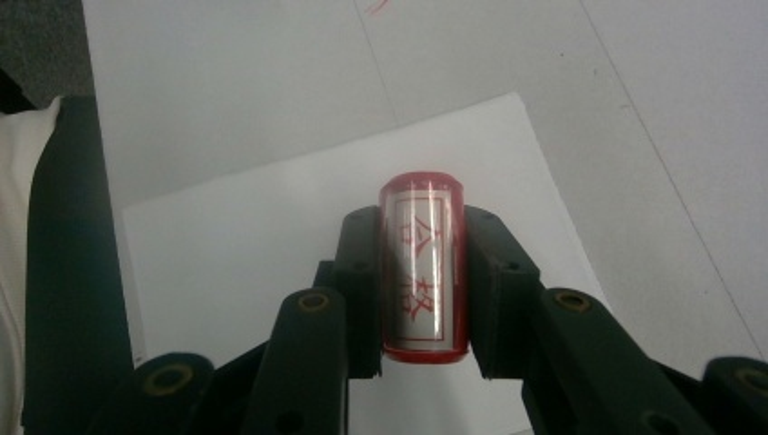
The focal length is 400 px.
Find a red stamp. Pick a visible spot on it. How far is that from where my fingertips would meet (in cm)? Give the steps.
Where the fingertips would meet: pixel (414, 240), depth ~ 11.2 cm
Red stamp: pixel (422, 272), depth ~ 8.7 cm
Ahead = object depth - fingertip depth = 8.7 - 11.2 = -2.5 cm
Right of the fingertips ~ 0.0 cm
Down from the fingertips ~ 0.6 cm
Total distance = sqrt(ahead**2 + right**2 + down**2) = sqrt((-2.5)**2 + 0.0**2 + 0.6**2) = 2.6 cm
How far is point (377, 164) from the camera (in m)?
0.143
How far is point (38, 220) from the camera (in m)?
0.179
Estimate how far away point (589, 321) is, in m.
0.065
